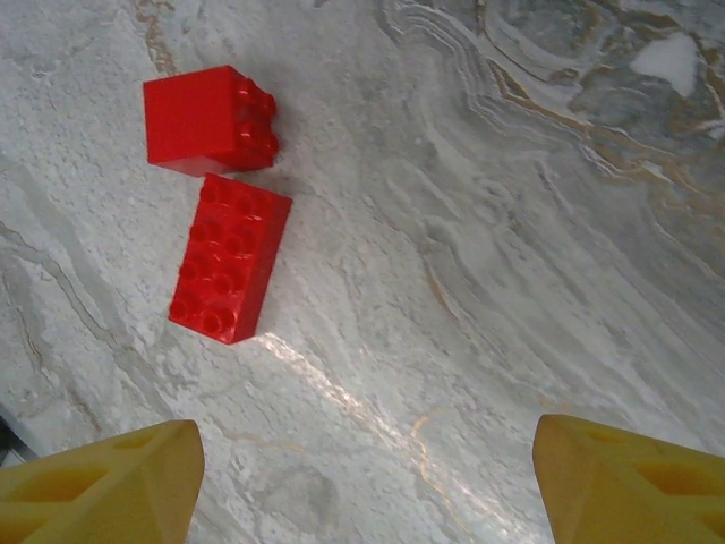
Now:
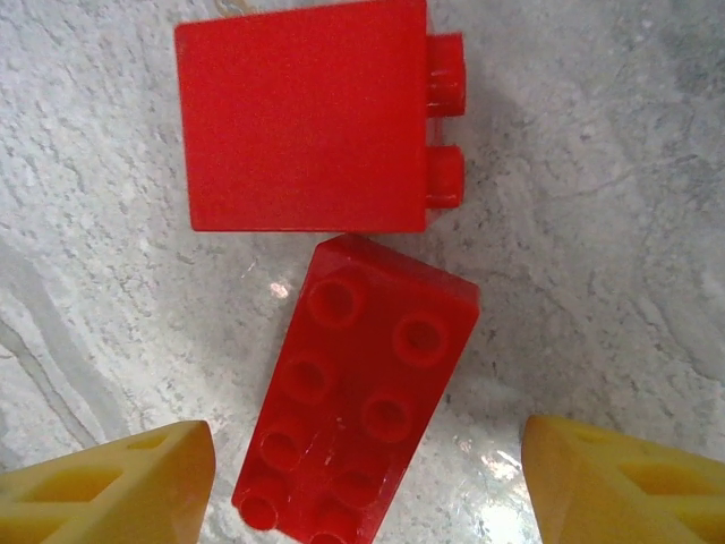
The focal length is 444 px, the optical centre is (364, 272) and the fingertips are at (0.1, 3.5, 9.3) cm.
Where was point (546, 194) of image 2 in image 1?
[317, 150]
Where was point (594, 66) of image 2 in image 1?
[330, 93]
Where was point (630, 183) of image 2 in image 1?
[350, 141]
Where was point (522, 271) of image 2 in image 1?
[311, 189]
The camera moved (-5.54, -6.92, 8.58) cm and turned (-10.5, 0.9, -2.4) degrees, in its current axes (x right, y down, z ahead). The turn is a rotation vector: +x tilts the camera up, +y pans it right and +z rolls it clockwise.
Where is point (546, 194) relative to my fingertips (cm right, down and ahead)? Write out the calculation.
Match in image 1: (317, 150)
Lens distortion: small
Without the rotation = (317, 150) rotated by (10.5, -0.9, 2.4) degrees = (314, 54)
Parallax in x = 314 - 546 = -232 px
Pixels from centre = 314 - 364 = -50 px
Depth = (focal length * move right - pixels from centre * move ahead) / parallax = (444 * (-5.54) - (-50) * 8.58) / (-232) = (-2459.76 - (-429)) / (-232) = -2030.76 / (-232) = 8.8 cm
Right of the camera = (x - centre x) * depth / focal length = (546 - 364) * 8.8 / 444 = 3.6 cm
Down from the camera = (y - centre y) * depth / focal length = (194 - 272) * 8.8 / 444 = -1.5 cm
From the fingertips = (right, down, depth) - fingertips = (3.6, -1.5, 8.8) - (0.1, 3.5, 9.3) = (3.5, -5.0, -0.5) cm
Is that point where the fingertips would close? no
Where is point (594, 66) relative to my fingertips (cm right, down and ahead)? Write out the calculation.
Match in image 1: (330, 93)
Lens distortion: small
Without the rotation = (330, 93) rotated by (10.5, -0.9, 2.4) degrees = (329, -12)
Parallax in x = 329 - 594 = -265 px
Pixels from centre = 329 - 364 = -35 px
Depth = (focal length * move right - pixels from centre * move ahead) / parallax = (444 * (-5.54) - (-35) * 8.58) / (-265) = (-2459.76 - (-300.3)) / (-265) = -2159.46 / (-265) = 8.1 cm
Right of the camera = (x - centre x) * depth / focal length = (594 - 364) * 8.1 / 444 = 4.2 cm
Down from the camera = (y - centre y) * depth / focal length = (66 - 272) * 8.1 / 444 = -3.8 cm
From the fingertips = (right, down, depth) - fingertips = (4.2, -3.8, 8.1) - (0.1, 3.5, 9.3) = (4.1, -7.3, -1.2) cm
Is that point where the fingertips would close? no
